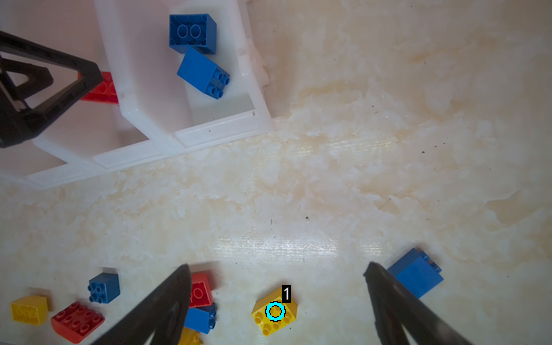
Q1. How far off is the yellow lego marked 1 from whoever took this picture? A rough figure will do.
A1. 9 in

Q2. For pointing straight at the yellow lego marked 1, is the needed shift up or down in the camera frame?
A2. down

